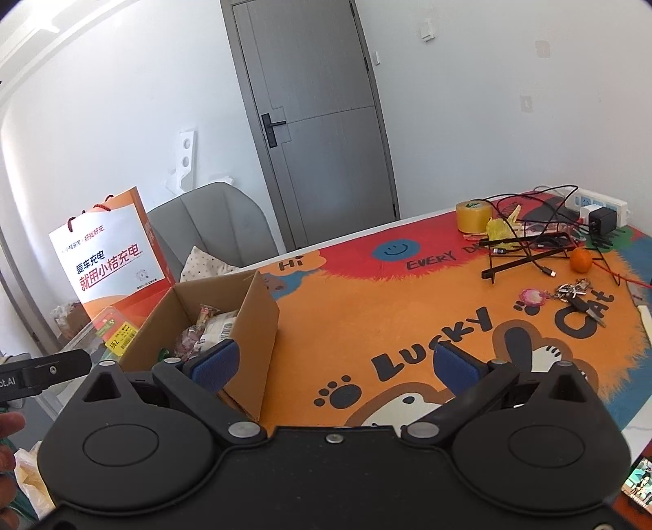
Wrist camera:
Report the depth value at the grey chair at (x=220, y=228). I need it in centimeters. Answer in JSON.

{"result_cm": 104.7}

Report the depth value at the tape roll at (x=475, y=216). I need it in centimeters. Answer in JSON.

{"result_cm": 55.7}

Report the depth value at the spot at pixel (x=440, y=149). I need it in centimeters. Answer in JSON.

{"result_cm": 133.8}

